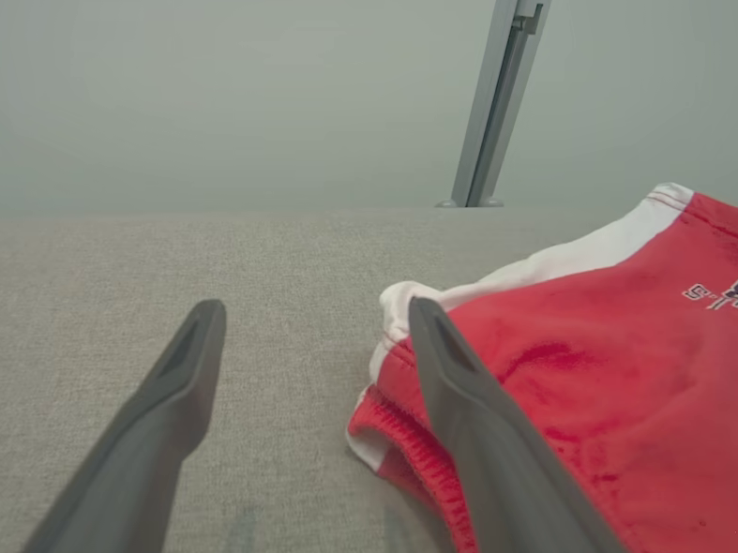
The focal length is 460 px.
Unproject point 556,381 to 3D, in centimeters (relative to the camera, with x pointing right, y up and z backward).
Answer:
(7.3, -4.2, -18.7)

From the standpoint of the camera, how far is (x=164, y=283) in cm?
25.3

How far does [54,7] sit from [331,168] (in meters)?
0.366

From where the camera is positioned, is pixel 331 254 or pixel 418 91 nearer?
pixel 331 254

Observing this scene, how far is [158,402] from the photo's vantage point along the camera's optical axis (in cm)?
7.3

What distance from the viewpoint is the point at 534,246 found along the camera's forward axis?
335mm

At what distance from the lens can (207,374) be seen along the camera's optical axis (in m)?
0.084

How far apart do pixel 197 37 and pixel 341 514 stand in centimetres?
53.6

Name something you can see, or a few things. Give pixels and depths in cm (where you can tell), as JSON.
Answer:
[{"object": "shorts", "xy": [625, 390]}, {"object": "metal post", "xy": [503, 61], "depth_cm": 63.1}]

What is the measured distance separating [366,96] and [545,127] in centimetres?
27.4

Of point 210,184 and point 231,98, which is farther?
point 210,184

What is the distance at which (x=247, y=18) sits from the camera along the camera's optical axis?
511mm

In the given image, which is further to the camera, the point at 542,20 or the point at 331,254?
the point at 542,20

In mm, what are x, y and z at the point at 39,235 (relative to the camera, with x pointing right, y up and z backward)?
(-226, 28, -295)

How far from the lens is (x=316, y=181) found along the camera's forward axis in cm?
64.6

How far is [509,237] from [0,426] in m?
0.316

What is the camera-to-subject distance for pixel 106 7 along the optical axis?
469mm

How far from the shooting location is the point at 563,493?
0.063 metres
